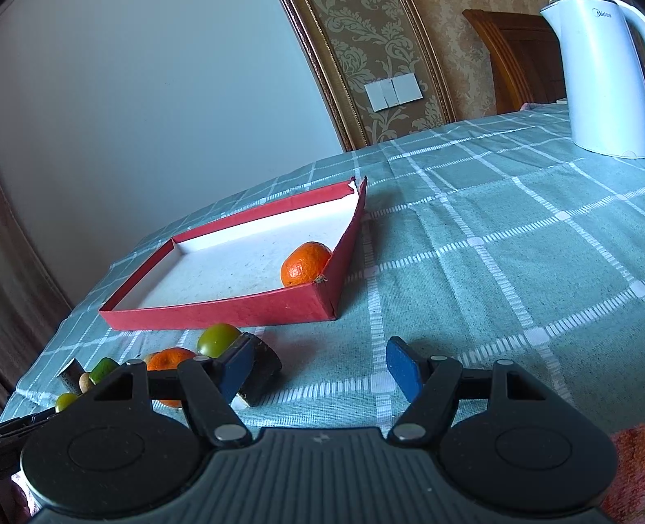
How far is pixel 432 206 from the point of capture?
29.9 cm

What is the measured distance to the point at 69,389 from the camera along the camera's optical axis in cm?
22.6

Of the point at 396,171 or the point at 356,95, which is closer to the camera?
the point at 396,171

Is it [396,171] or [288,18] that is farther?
[288,18]

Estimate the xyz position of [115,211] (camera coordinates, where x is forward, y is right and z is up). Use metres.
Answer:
(0.875, -0.719, 0.183)

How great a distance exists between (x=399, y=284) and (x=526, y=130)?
0.451 metres

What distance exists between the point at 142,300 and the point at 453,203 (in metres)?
0.413

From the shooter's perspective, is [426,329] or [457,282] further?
[457,282]

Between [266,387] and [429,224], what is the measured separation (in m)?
0.198

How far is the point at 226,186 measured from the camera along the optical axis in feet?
3.019

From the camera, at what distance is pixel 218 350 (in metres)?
0.186

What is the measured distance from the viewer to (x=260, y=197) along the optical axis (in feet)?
2.014

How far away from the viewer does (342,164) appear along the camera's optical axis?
0.595 meters

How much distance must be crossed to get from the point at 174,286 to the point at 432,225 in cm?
31.8

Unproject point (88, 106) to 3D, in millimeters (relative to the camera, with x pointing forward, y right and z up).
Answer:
(705, -793, 539)

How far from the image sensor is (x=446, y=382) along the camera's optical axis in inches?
3.01

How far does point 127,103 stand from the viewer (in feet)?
2.433
